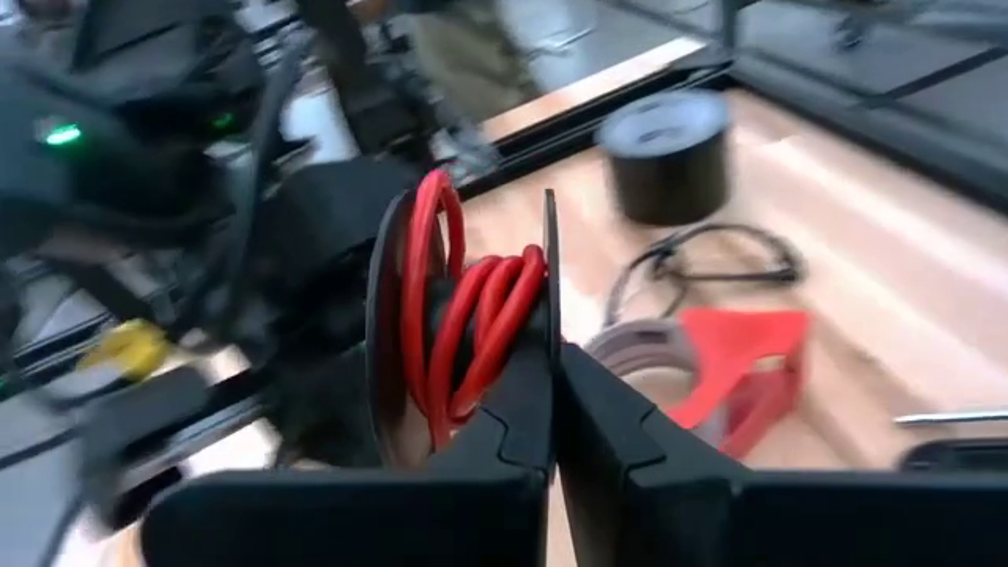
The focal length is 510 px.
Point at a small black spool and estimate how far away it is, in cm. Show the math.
Location: (663, 134)
Edge pixels: (608, 158), (725, 158)
Apparent size = 725 - 608 = 117 px
Physical size ~ 9.2 cm
Depth = focal length * physical size / apparent size = 510 * 9.2 / 117 = 40.1 cm
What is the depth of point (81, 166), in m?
0.17
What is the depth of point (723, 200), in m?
0.43
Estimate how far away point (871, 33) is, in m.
2.04
